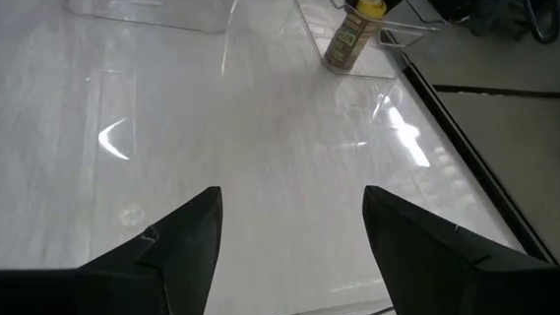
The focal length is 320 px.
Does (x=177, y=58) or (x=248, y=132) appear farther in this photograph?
(x=177, y=58)

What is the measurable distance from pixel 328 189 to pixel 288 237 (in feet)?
0.27

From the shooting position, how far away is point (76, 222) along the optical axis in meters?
0.27

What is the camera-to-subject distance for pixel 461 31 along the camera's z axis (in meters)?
2.94

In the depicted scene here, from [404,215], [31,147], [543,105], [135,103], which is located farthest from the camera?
[543,105]

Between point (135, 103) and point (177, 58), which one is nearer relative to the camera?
point (135, 103)

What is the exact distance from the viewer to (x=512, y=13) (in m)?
3.06

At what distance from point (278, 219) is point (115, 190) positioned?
0.16 m

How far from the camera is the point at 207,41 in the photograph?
465mm

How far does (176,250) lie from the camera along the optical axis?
0.214 feet

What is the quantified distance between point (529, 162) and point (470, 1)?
179.7cm

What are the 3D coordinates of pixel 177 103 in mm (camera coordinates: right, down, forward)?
(-124, -65, 381)

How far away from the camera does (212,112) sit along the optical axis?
38.9cm

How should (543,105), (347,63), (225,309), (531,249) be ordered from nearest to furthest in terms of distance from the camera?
(225,309) < (531,249) < (347,63) < (543,105)

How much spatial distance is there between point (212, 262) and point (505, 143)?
2482 millimetres

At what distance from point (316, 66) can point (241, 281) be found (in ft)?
1.15

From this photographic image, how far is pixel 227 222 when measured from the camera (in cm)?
31.5

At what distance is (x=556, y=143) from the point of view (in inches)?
89.69

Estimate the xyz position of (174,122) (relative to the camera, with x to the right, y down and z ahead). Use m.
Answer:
(-0.122, -0.040, 0.364)

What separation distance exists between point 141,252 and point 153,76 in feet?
1.24

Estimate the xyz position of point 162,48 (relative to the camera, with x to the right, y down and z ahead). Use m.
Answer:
(-0.161, -0.149, 0.429)

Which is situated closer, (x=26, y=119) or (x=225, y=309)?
(x=225, y=309)

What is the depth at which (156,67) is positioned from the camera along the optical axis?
0.41m
